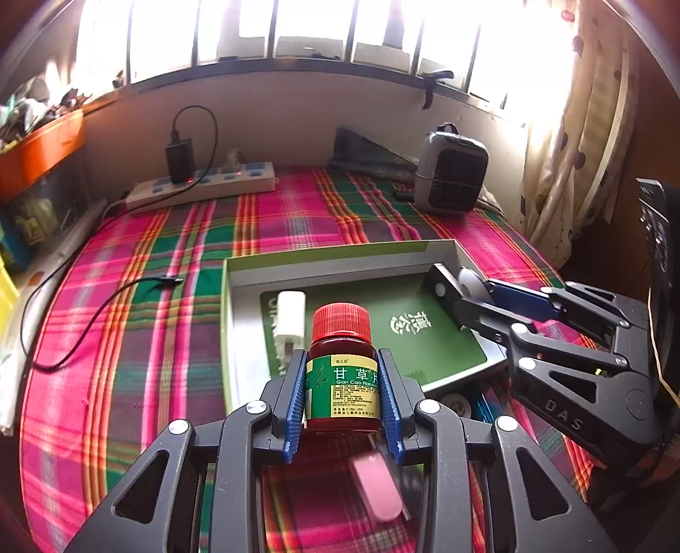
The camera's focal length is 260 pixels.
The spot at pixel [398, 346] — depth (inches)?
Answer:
8.3 inches
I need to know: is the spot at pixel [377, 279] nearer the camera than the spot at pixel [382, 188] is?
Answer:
yes
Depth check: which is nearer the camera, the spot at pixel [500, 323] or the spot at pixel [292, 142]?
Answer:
the spot at pixel [500, 323]
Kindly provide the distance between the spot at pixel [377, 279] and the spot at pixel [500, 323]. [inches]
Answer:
6.0 inches
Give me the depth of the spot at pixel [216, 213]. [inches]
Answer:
12.9 inches
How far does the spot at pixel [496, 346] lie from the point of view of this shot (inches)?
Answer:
8.7 inches
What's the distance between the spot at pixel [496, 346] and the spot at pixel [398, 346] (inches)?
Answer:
4.2 inches
